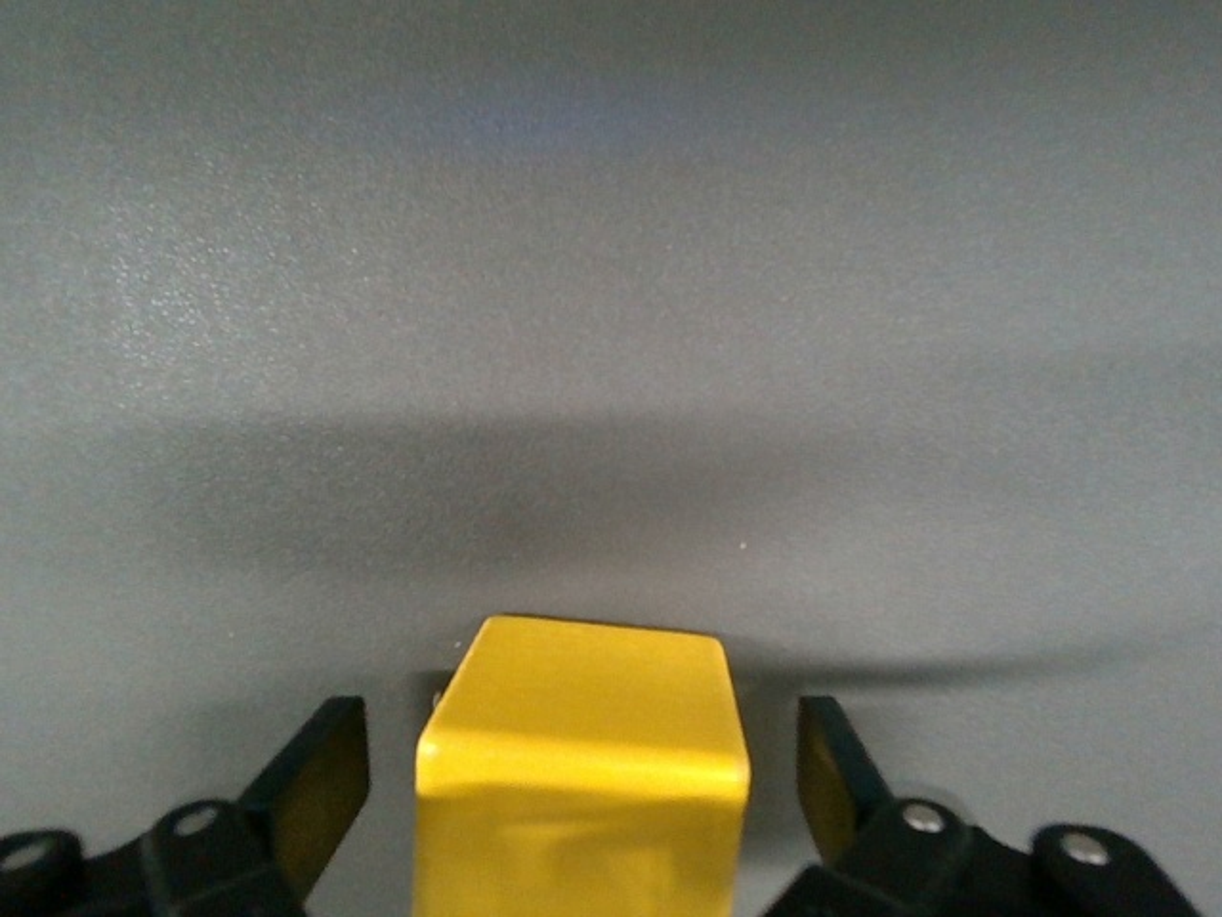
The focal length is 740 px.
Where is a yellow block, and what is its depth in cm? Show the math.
Location: (583, 772)
Endpoints: (416, 765), (747, 773)
Size in the image = √((747 - 416)² + (773 - 765)²) = 331 px
Actual size ≈ 4.9 cm
Distance = focal length × actual size / size in the image = 740 × 4.9 / 331 = 11.0 cm
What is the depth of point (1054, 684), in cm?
15.2
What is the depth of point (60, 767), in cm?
16.2
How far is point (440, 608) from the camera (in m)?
0.153
